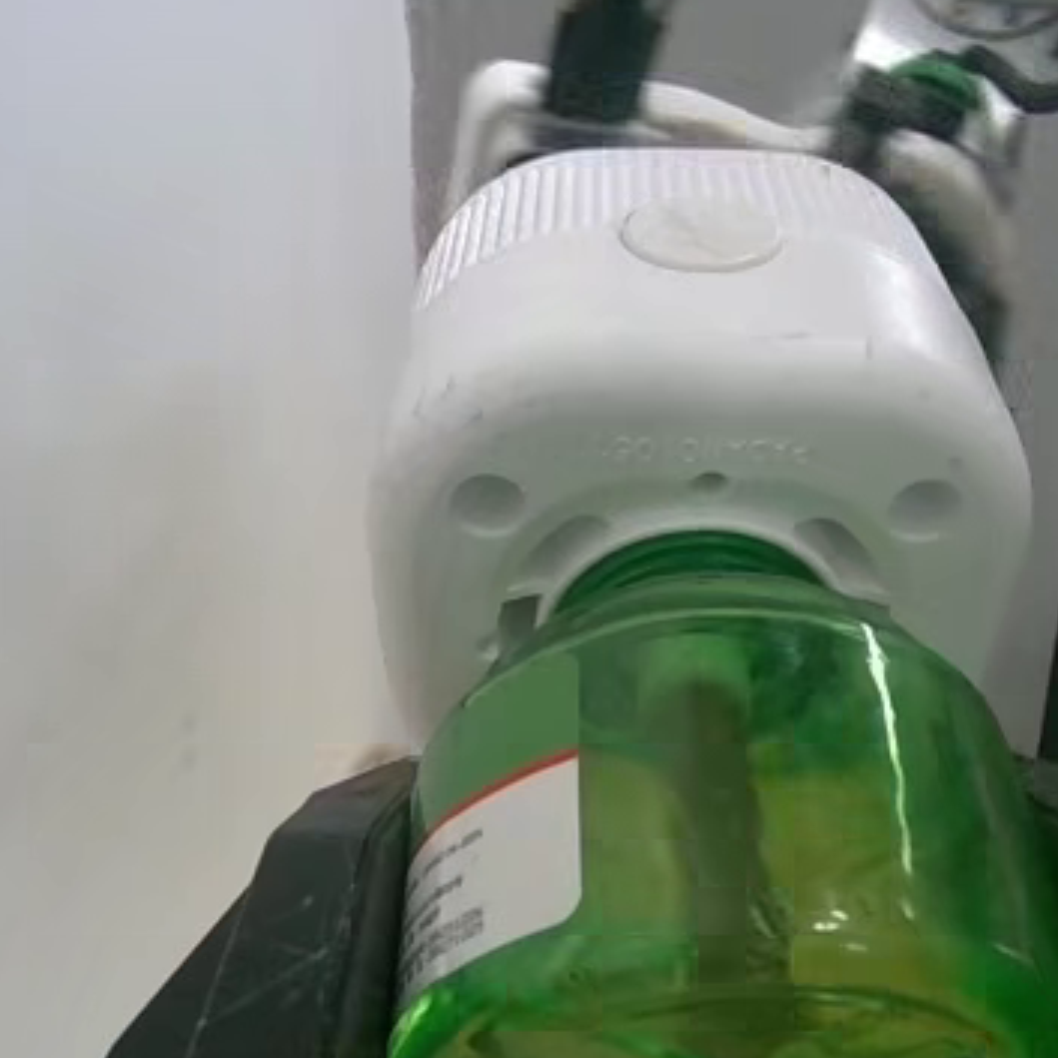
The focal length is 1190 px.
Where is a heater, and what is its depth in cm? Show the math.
Pixel: (693, 367)
Endpoints: (379, 461), (995, 385)
Apparent size = sqrt((995 - 379)**2 + (461 - 385)**2) = 621 px
Physical size ~ 4.8 cm
Distance = focal length * physical size / apparent size = 1190 * 4.8 / 621 = 9.2 cm
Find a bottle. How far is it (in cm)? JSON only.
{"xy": [738, 906], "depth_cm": 6.4}
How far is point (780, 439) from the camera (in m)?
0.09
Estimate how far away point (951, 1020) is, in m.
0.07
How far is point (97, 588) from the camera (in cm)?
34.5
